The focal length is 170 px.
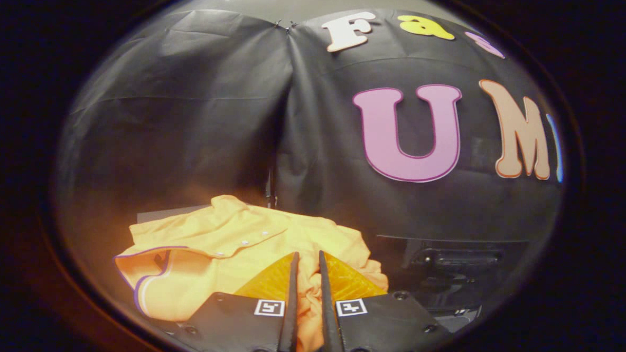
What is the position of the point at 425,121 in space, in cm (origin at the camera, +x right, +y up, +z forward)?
(27.3, 15.7, 33.8)

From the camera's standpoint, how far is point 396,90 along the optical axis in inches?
14.48

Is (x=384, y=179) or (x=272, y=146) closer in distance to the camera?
(x=384, y=179)

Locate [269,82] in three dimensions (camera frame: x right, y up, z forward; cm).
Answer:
(-15.5, 39.1, 52.5)

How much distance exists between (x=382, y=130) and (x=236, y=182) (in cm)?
47.5

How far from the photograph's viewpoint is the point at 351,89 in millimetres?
461

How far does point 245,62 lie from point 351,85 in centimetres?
41.5

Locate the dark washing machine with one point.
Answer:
(458, 267)

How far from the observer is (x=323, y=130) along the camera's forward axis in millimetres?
546

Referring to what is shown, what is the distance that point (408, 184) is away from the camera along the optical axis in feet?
1.303

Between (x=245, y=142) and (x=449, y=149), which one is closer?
(x=449, y=149)

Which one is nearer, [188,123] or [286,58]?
[188,123]

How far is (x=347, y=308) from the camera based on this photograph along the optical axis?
0.056 m

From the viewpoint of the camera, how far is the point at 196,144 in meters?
0.445

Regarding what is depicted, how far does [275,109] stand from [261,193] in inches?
13.25

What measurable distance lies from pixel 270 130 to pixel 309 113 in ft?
0.480

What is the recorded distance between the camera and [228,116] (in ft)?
1.582

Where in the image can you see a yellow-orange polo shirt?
(220, 252)

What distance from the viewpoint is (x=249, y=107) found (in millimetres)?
506
